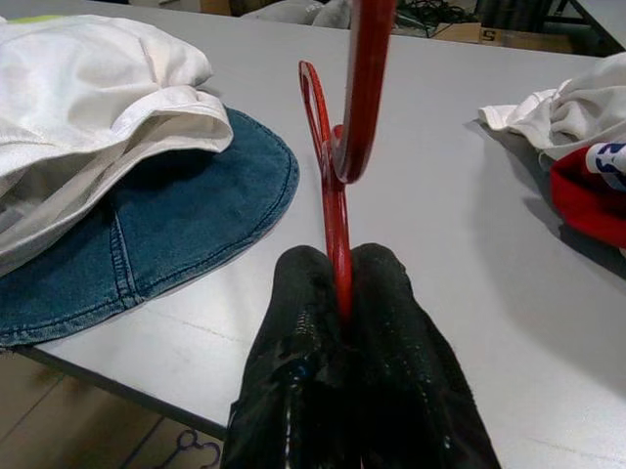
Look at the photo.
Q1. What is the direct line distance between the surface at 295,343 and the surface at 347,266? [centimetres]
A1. 2.7

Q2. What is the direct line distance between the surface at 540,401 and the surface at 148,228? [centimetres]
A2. 25.2

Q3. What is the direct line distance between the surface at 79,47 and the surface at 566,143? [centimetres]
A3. 37.9

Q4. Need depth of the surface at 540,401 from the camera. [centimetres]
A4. 18.4

